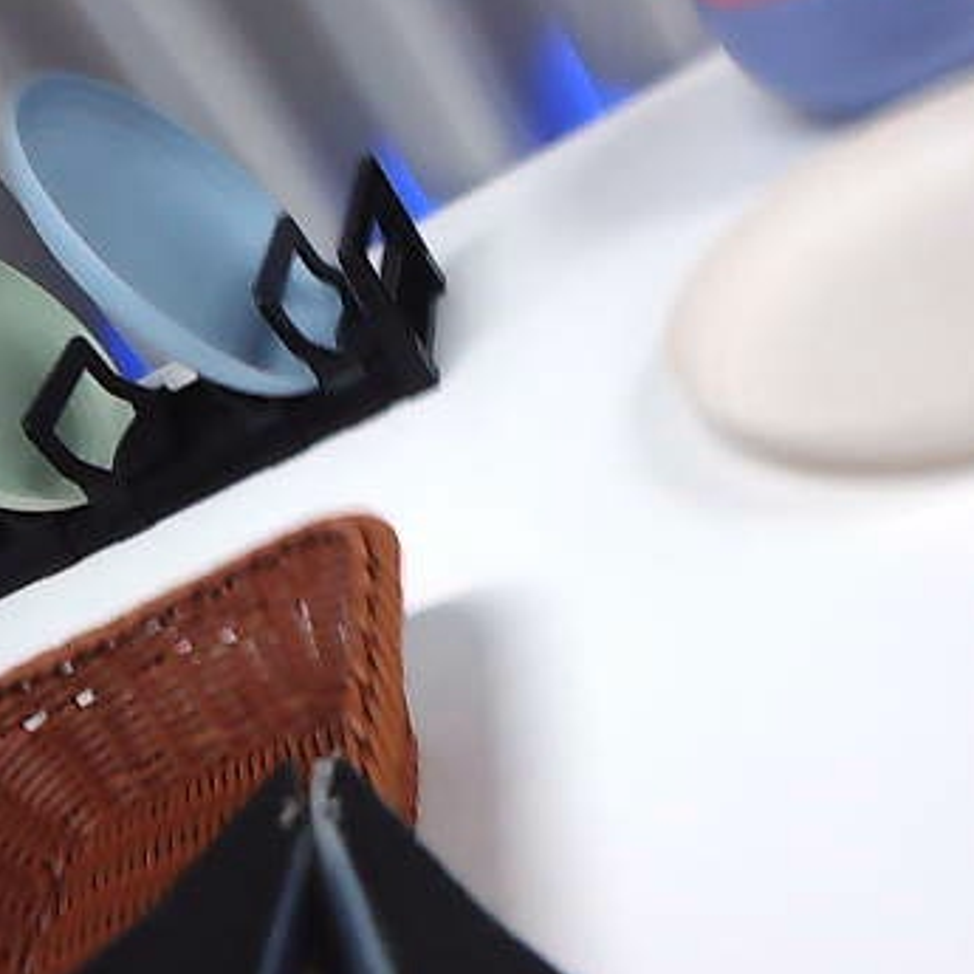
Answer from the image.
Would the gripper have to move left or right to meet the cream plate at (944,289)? Right.
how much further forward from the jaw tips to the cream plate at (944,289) Approx. 32.5 cm.
